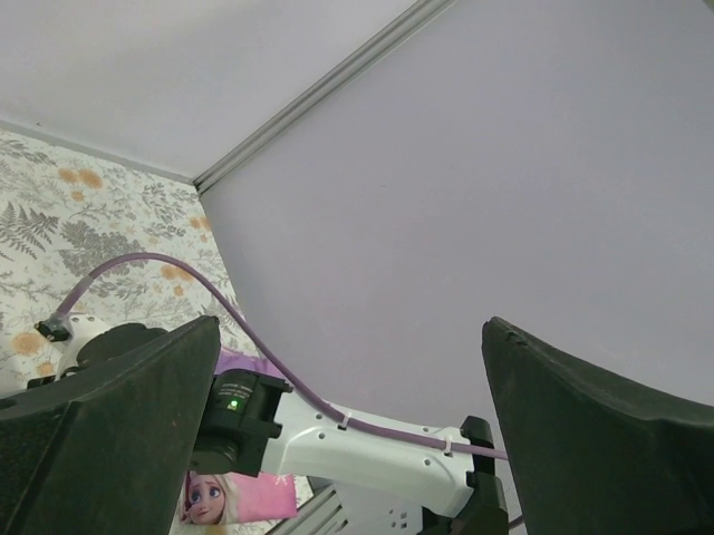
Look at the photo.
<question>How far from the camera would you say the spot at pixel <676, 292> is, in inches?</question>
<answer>Approx. 26.0 in</answer>
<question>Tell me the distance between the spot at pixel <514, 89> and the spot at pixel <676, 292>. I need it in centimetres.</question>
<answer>Approx. 43.1 cm</answer>
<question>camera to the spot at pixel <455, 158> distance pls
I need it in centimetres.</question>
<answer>Approx. 80.8 cm</answer>
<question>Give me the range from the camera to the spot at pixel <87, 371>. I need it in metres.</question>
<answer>Approx. 0.096 m</answer>
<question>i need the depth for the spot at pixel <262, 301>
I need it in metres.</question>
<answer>Approx. 0.949 m</answer>
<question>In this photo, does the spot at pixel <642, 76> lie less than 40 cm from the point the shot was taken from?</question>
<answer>No</answer>
